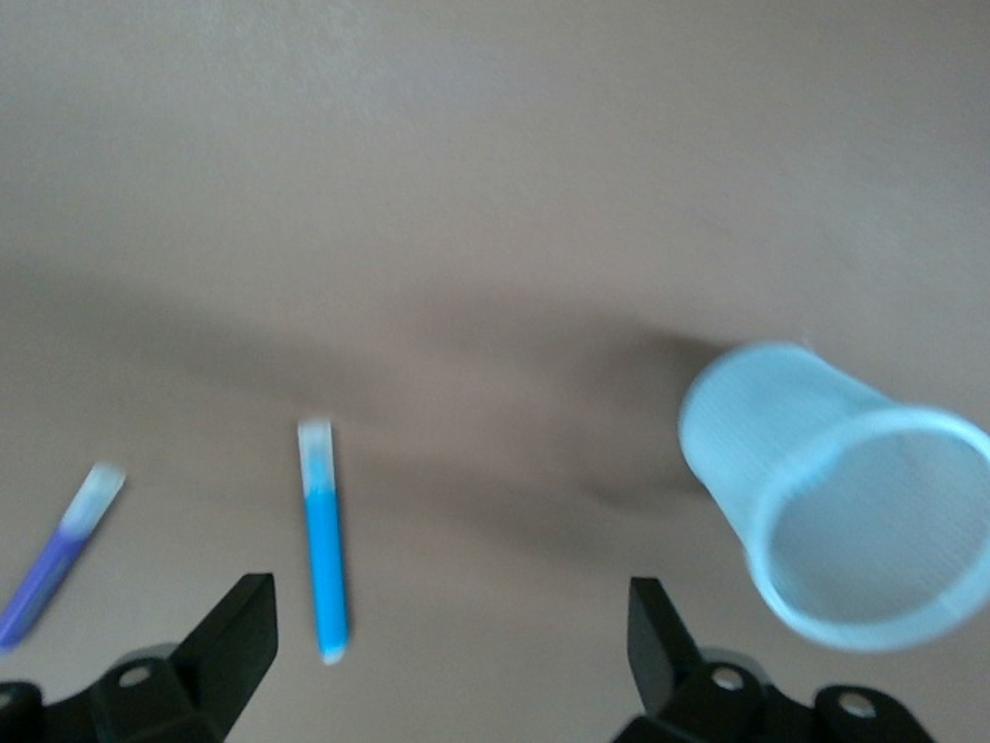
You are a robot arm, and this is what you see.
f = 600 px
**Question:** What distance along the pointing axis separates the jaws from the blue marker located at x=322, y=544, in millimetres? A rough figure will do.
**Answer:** 136 mm

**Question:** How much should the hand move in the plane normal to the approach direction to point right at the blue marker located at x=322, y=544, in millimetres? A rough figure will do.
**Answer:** 77 mm to the left, 42 mm down

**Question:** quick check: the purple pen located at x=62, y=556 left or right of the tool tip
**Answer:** left

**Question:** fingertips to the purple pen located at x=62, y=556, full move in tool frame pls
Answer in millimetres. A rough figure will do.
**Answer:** 210 mm to the left, 49 mm down, 135 mm forward

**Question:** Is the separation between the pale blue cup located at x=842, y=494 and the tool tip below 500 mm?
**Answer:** yes

